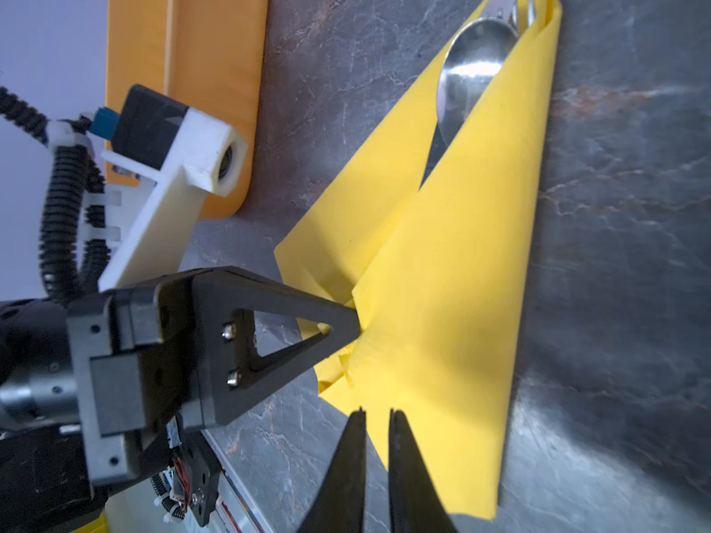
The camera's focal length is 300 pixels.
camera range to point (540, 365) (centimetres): 11.1
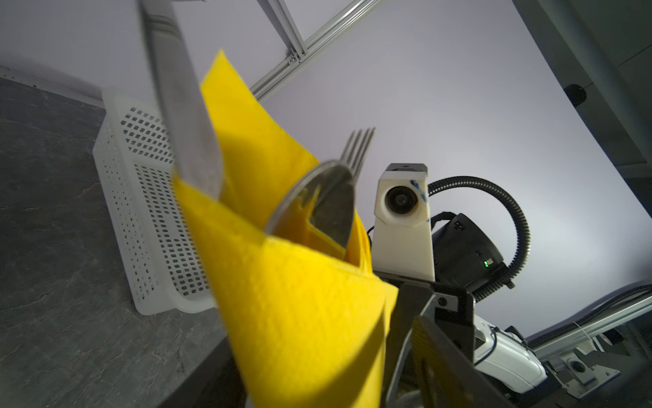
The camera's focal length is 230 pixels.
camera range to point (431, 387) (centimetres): 7.7
